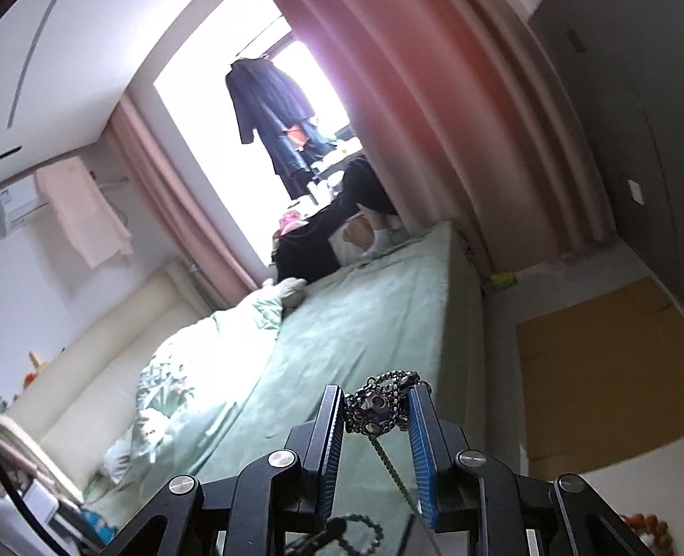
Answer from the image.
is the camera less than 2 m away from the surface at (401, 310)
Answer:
Yes
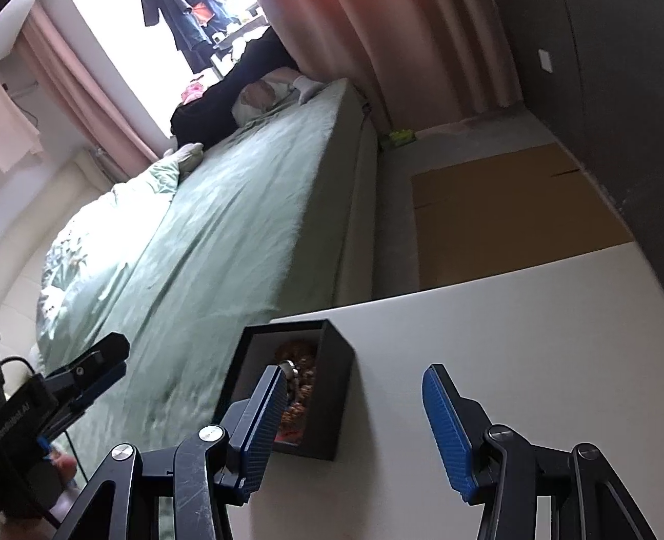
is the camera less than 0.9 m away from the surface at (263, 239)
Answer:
Yes
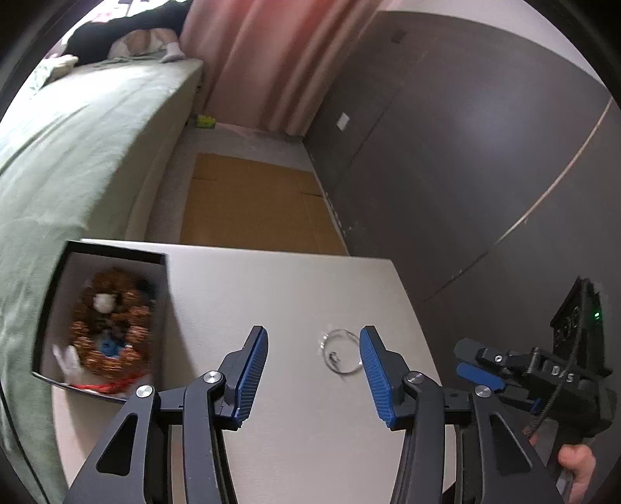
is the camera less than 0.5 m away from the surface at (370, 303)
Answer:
Yes
